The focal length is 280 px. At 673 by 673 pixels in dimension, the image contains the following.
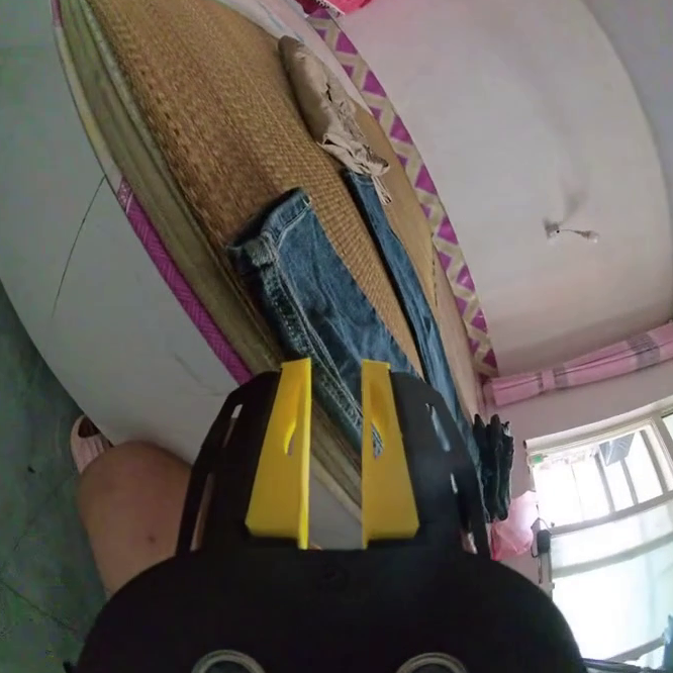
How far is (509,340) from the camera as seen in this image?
3.044 metres

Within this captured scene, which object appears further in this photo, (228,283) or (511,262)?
(511,262)

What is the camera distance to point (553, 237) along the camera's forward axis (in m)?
2.311

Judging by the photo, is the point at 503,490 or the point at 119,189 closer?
the point at 119,189

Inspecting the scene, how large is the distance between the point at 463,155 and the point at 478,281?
1305 mm

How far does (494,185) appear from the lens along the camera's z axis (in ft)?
7.455

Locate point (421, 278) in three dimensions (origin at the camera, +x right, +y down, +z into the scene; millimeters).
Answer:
(384, -265, 1246)

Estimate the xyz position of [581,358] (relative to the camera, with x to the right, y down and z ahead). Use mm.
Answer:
(2856, 192, 2587)

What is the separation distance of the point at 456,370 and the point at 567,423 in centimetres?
217.8

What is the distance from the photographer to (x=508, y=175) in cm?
217.2

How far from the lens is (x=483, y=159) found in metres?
2.181

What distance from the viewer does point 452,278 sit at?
2.886 metres

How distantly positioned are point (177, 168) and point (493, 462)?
1.625m

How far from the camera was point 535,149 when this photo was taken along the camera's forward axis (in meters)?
1.941

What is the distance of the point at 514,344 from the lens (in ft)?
9.973

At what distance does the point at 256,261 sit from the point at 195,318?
10.9 centimetres

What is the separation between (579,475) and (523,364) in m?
1.519

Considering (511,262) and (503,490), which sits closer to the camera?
(503,490)

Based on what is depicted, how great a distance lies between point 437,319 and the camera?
1.294m

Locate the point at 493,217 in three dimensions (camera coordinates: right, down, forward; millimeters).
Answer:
(1529, -1191, 2438)

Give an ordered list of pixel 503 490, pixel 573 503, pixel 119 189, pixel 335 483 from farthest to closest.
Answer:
pixel 573 503
pixel 503 490
pixel 335 483
pixel 119 189

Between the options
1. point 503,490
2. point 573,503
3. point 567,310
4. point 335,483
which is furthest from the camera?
point 567,310

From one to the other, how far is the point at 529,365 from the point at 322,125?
3.627m
